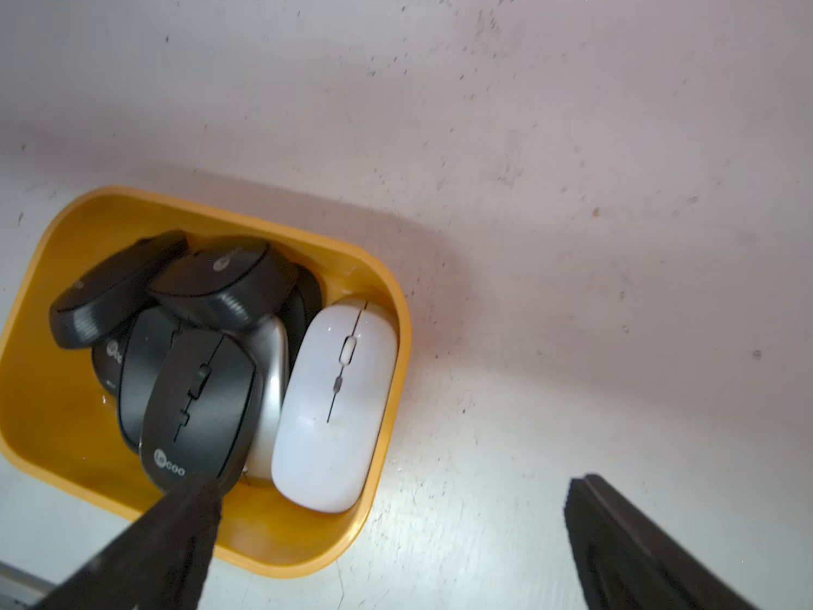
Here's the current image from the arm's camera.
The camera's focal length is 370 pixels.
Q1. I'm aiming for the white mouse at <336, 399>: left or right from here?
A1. Left!

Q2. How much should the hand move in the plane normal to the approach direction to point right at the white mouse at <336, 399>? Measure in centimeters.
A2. Move 4 cm left and 6 cm down.

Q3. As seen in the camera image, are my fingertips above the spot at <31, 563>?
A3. Yes.

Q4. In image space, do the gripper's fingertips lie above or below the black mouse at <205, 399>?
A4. In the shot, the gripper's fingertips are below the black mouse at <205, 399>.

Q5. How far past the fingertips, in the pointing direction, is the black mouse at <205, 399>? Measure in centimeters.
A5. About 10 cm.

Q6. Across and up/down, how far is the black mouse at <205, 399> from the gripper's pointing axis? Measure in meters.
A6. Go 0.11 m left and 0.06 m down.

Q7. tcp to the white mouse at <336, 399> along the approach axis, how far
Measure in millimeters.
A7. I'd say 98 mm.

